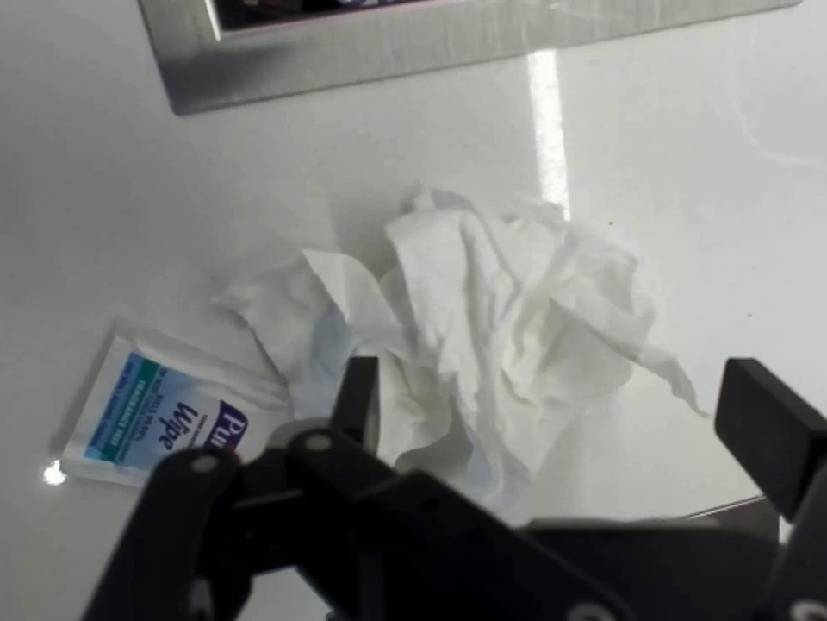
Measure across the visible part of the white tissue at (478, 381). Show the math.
True size ≈ 9.0 cm
Edges: (397, 218), (527, 481)
Size in pixels = √((527 - 397)² + (481 - 218)²) = 293 px
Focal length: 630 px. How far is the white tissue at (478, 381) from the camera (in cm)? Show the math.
Distance from the camera = focal length × true size / size in pixels = 630 × 9.0 / 293 = 19.4 cm
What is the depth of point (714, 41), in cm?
19.3
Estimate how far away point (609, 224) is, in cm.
20.7
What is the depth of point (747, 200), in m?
0.213
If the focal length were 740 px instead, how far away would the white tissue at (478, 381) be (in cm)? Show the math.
Distance from the camera = focal length × true size / size in pixels = 740 × 9.0 / 293 = 22.7 cm
